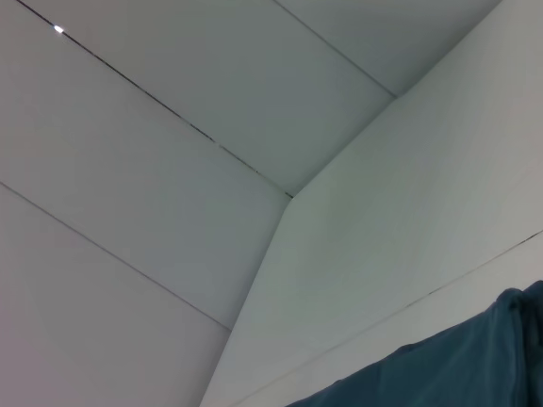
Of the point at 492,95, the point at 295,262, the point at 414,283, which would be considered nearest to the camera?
the point at 414,283

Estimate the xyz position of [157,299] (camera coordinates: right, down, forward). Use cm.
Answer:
(-21.9, 18.5, 110.3)

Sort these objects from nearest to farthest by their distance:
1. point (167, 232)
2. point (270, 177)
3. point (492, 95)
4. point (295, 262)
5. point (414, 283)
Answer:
point (414, 283) → point (492, 95) → point (295, 262) → point (167, 232) → point (270, 177)

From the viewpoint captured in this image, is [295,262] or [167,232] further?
[167,232]

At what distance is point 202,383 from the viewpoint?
3.502ft

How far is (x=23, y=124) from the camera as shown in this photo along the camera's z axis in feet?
3.75

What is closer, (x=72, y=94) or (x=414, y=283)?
(x=414, y=283)

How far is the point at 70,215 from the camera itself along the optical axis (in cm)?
110.3

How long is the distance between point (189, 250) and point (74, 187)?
0.855 feet

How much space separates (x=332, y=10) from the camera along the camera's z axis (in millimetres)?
1021

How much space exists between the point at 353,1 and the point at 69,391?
0.82 meters

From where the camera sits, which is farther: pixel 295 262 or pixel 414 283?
pixel 295 262

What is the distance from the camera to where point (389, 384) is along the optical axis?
20.34 inches

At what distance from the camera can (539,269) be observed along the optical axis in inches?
17.10

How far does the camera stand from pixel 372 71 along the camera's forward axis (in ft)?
3.52

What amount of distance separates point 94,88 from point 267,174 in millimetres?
423

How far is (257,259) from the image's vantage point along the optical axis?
124.5cm

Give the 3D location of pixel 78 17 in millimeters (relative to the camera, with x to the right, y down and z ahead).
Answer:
(-402, -388, 1202)

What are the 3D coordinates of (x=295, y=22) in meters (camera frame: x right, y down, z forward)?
(0.044, -0.334, 1.057)

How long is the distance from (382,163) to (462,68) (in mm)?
188

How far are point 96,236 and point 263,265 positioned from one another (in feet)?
1.14

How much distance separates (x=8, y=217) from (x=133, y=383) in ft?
1.24

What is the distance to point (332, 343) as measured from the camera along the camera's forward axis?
68.1cm
